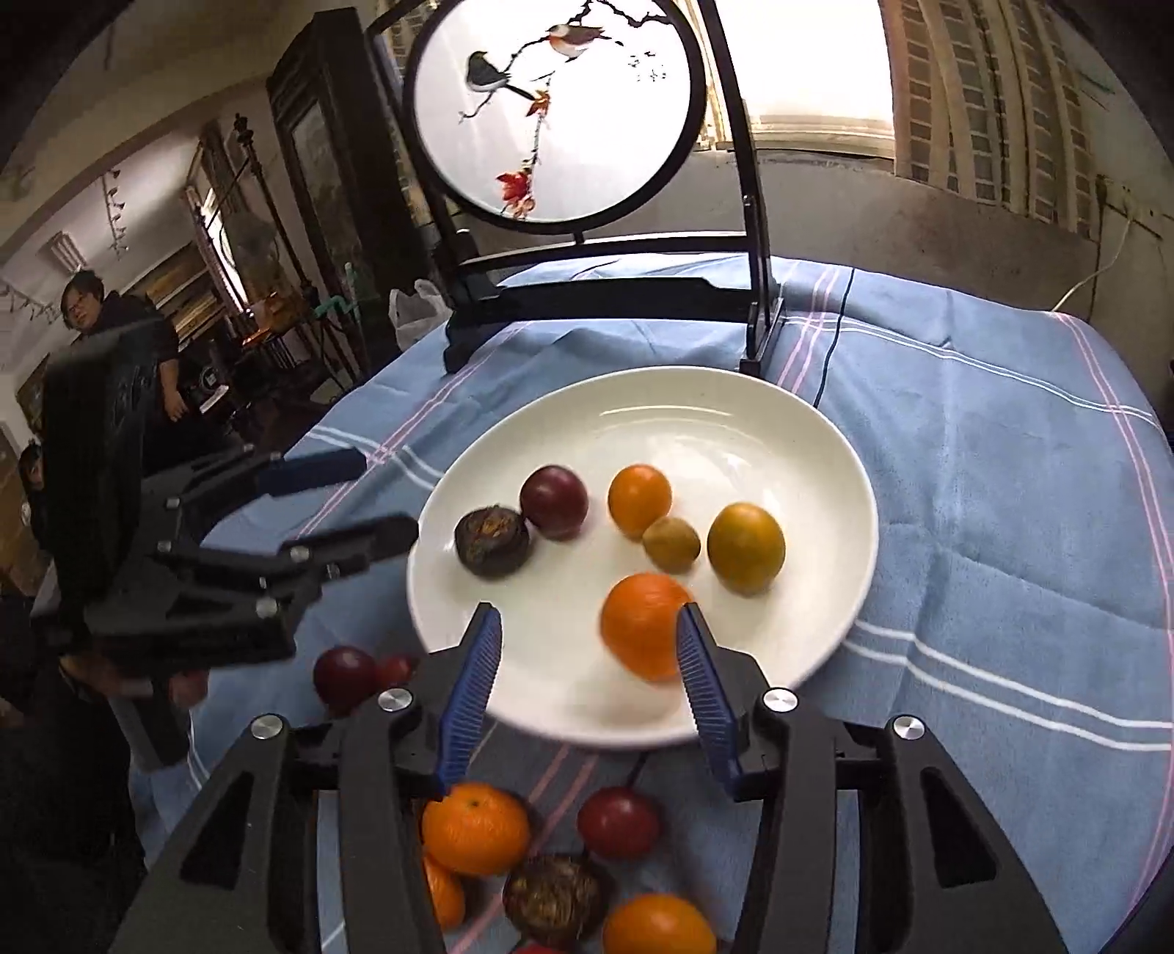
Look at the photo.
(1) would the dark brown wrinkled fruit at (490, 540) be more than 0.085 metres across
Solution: no
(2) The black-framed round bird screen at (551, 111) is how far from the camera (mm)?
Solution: The camera is 286 millimetres from the black-framed round bird screen at (551, 111).
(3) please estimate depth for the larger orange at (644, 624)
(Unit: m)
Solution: I'd say 0.164 metres.
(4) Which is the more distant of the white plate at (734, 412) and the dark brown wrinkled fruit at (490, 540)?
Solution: Looks like the white plate.
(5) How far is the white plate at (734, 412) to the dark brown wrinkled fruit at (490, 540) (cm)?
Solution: About 17.5 centimetres apart.
